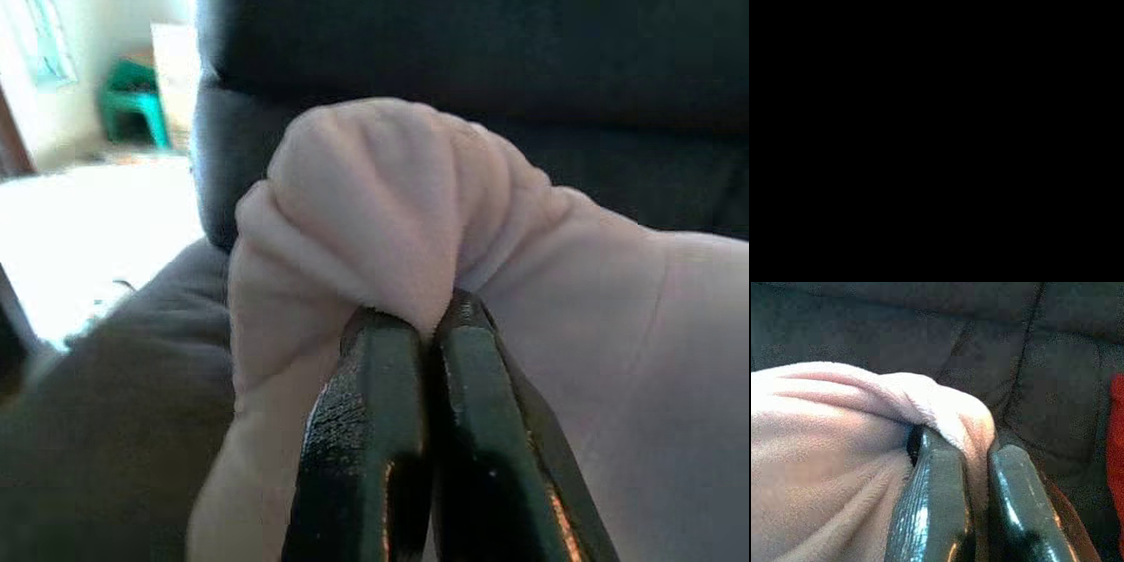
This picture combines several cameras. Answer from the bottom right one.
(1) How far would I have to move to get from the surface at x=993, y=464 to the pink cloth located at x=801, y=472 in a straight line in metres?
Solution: It's about 0.056 metres.
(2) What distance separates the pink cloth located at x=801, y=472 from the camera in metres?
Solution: About 0.086 metres.
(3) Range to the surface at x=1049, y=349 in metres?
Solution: Maybe 0.426 metres.
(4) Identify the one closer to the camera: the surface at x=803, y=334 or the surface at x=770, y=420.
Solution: That's the surface at x=770, y=420.
